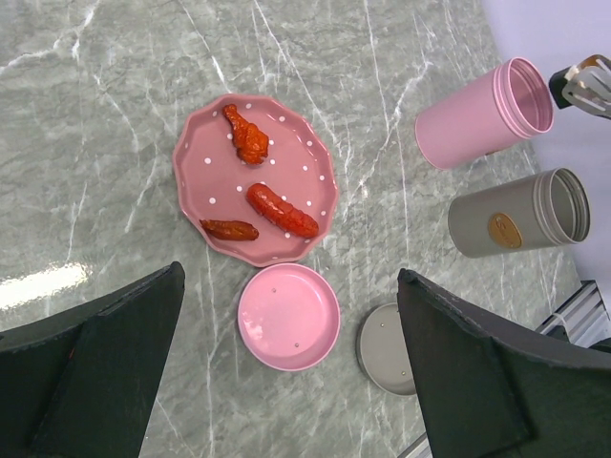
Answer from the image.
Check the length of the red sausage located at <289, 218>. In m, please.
Approximately 0.09 m.
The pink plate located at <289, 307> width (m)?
0.11 m wide.
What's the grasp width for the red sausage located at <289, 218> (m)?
Somewhere near 0.03 m.
